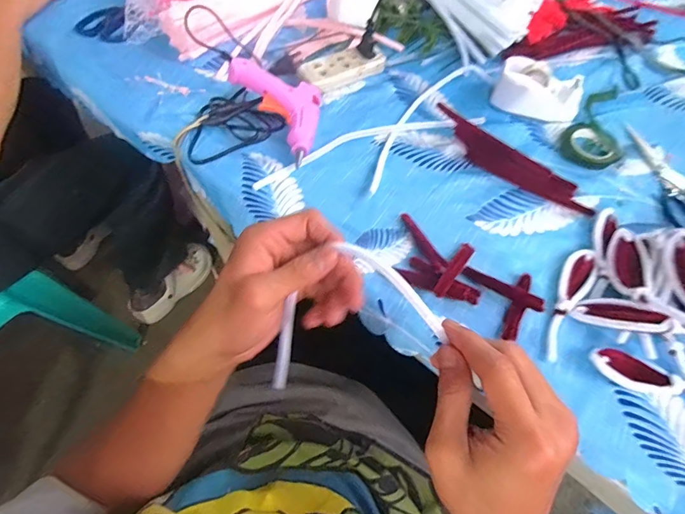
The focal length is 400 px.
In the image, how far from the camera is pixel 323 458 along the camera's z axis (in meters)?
0.416

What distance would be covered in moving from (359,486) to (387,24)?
57.7cm

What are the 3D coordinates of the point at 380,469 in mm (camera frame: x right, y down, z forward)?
(40, 222, 417)

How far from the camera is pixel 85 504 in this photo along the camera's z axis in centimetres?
34.1

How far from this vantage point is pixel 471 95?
0.515 m

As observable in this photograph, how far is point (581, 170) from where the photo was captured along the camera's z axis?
46.2 centimetres

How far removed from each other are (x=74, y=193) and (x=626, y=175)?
2.812 ft

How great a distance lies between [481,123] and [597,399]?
325 millimetres

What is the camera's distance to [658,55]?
57.2 cm

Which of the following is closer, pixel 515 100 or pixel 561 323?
pixel 561 323

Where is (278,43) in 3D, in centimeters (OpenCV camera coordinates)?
(-8.8, -29.5, 55.3)

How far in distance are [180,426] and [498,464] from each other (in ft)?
0.822

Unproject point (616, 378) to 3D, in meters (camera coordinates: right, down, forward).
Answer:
(0.228, 0.102, 0.334)

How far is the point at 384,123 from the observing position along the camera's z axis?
48.7cm

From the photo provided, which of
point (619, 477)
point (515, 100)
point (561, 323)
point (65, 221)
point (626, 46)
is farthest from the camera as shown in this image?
point (65, 221)

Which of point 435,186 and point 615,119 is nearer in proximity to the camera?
point 435,186

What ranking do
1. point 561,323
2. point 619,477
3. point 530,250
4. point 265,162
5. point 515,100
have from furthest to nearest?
point 515,100, point 265,162, point 530,250, point 561,323, point 619,477

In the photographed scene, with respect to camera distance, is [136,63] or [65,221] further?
[65,221]

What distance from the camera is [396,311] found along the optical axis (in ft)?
1.199

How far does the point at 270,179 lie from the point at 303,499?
1.045 feet

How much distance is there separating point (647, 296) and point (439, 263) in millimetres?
175

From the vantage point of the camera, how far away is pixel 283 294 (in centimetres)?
26.7

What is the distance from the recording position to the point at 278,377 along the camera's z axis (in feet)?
1.138
